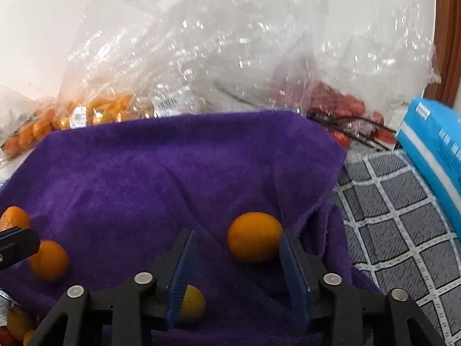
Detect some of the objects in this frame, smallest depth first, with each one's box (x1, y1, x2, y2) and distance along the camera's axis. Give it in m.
1. orange fruit: [178, 285, 206, 323], 0.107 m
2. orange fruit: [227, 212, 283, 263], 0.129 m
3. red fruit: [330, 131, 352, 149], 0.229 m
4. red fruit: [375, 128, 397, 145], 0.235 m
5. clear plastic bag: [310, 7, 439, 135], 0.263 m
6. orange fruit: [32, 118, 52, 141], 0.303 m

